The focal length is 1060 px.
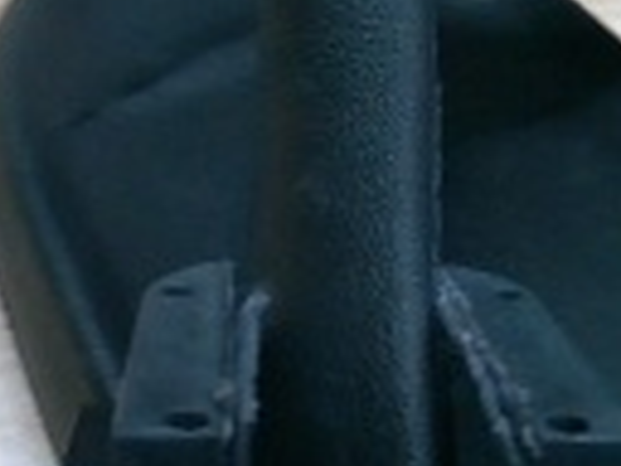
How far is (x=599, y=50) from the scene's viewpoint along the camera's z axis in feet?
0.691

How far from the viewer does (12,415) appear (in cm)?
15.8

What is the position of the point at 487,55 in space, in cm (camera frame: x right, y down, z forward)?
(3.4, -3.4, 20.8)

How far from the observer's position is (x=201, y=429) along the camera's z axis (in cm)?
7.4

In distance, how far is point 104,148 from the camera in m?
0.175

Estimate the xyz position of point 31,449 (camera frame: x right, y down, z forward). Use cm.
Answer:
(-4.2, 3.2, 15.3)

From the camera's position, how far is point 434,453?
8.7 cm

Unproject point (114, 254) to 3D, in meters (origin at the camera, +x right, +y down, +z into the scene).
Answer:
(-0.030, 0.003, 0.156)

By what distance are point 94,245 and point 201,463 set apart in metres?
0.089

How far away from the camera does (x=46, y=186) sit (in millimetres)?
167

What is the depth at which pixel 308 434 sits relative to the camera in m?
0.091

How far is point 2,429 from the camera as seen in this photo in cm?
15.5

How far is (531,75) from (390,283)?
120mm

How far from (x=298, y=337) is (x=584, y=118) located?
11.9 centimetres

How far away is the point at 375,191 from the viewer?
0.099 metres

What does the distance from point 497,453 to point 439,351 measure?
15mm
